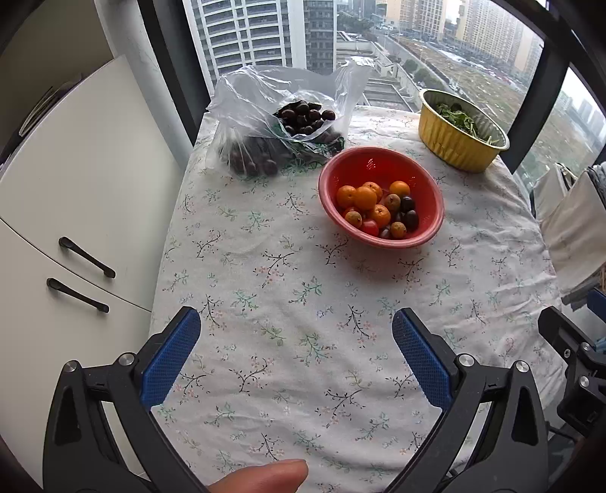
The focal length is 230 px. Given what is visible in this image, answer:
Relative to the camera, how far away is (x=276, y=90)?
356 mm

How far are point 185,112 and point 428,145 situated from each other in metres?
0.591

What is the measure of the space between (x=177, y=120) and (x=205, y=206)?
0.339 meters

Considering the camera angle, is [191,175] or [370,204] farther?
[191,175]

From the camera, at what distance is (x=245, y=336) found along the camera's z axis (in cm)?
28.8

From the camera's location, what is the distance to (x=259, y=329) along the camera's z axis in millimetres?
290

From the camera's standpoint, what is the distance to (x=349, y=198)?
347mm

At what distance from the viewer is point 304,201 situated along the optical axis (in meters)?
0.384

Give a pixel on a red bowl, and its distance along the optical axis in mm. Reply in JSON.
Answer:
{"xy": [341, 167], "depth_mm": 360}

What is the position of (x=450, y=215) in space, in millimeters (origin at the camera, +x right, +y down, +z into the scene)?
(281, -51, 356)

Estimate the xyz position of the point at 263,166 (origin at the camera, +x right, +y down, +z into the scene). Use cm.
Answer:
(-5.8, -13.5, 39.4)

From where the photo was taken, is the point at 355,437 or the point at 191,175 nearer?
the point at 355,437

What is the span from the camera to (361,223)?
31.7cm

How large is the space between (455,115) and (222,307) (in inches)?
24.80

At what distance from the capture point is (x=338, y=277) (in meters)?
0.321

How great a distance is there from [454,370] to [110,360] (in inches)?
17.83

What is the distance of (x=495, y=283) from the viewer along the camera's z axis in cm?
29.0

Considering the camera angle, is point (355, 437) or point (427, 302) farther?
point (427, 302)
